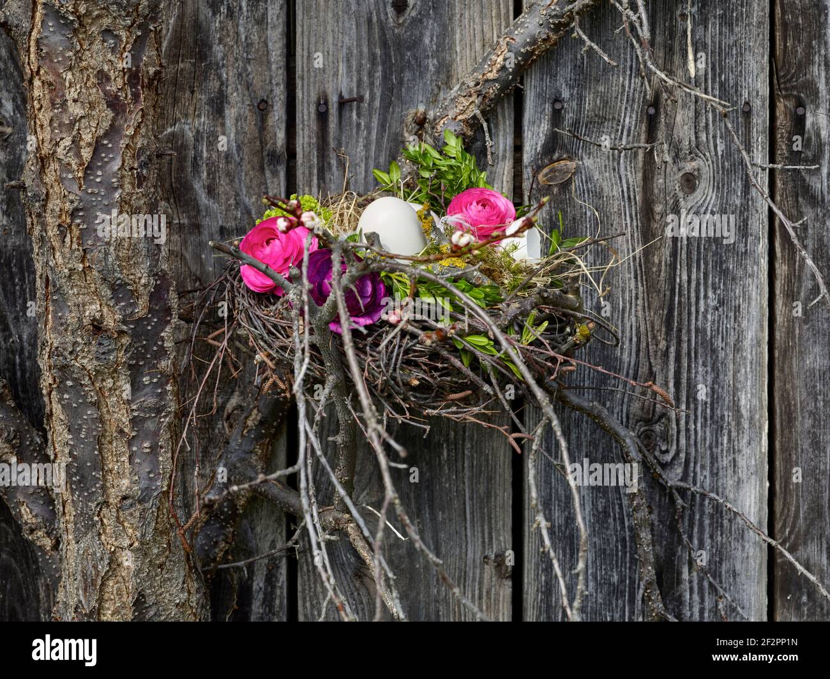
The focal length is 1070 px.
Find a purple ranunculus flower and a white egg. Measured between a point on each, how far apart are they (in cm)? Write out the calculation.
Purple ranunculus flower: pixel (354, 295), depth ≈ 74.5 cm
White egg: pixel (393, 225), depth ≈ 77.8 cm
Offset in the image plane ≈ 5.9 cm
Depth offset = 77.8 − 74.5 = 3.3 cm
Straight-line distance = √(offset in the image plane² + depth offset²) = √(5.9² + 3.3²) = 6.8 cm
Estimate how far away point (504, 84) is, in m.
0.859
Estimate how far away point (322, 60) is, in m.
0.885
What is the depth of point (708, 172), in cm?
89.3
